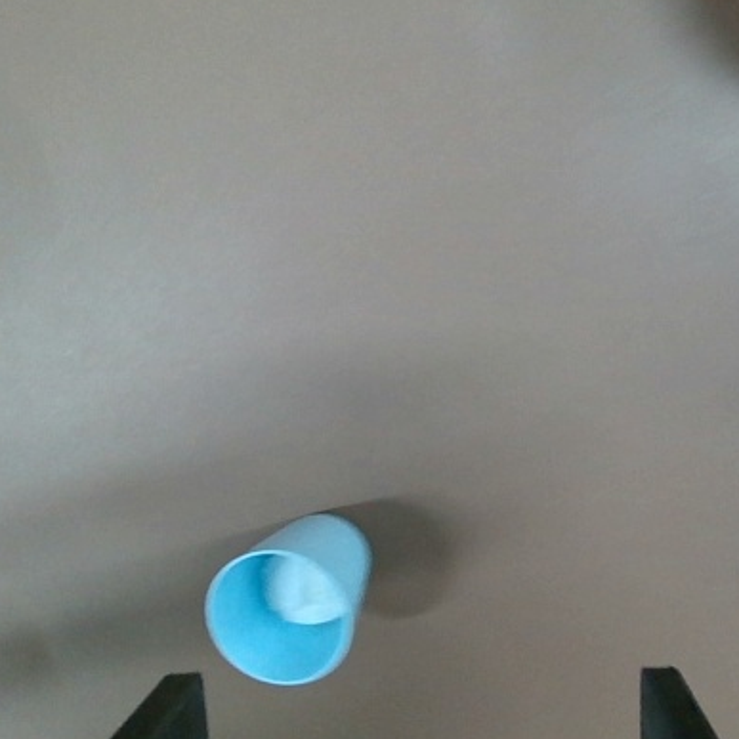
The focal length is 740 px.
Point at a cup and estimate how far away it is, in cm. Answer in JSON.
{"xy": [283, 606], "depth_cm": 41.8}
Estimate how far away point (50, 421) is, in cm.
44.2
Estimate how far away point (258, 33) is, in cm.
38.7
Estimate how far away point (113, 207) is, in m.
0.410
